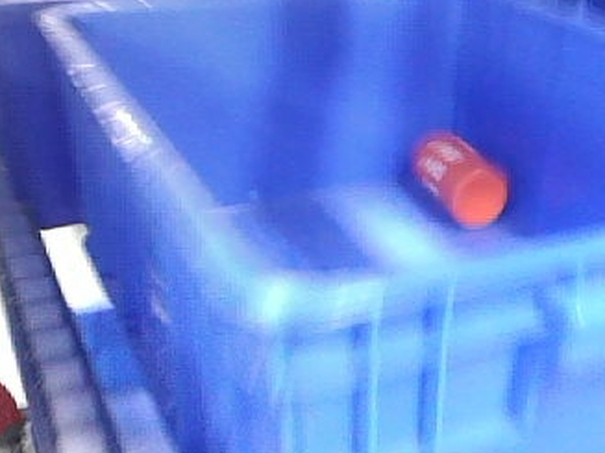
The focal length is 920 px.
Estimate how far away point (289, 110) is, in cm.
67.5
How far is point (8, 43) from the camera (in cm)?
61.0
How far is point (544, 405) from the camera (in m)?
0.368
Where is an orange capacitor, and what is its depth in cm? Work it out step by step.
Position in the image: (465, 180)
Edges: (440, 198), (482, 156)
Apparent size = sqrt((482 - 440)**2 + (198 - 156)**2) = 59 px
Real size ~ 4.4 cm
Distance from the camera = focal length * real size / apparent size = 920 * 4.4 / 59 = 68.6 cm
